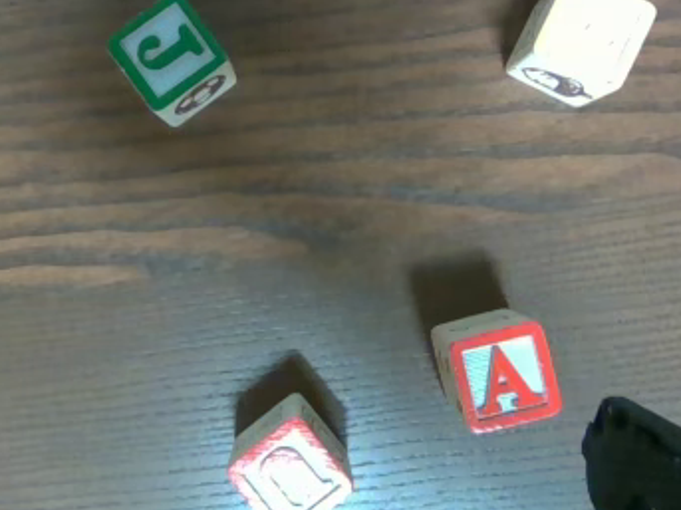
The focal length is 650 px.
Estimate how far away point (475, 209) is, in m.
0.230
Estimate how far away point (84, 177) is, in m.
0.237
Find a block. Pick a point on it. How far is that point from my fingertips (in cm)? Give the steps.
Where the fingertips would meet: pixel (261, 435), depth ≈ 9.5 cm
Block: pixel (165, 48), depth ≈ 20.5 cm
Ahead = object depth − fingertip depth = 20.5 − 9.5 = 11.0 cm
Right of the fingertips ≈ -3.1 cm
Down from the fingertips ≈ -8.4 cm
Straight-line distance = √(ahead² + right² + down²) = √(11.0² + (-3.1)² + (-8.4)²) = 14.2 cm
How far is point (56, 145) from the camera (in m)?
0.238
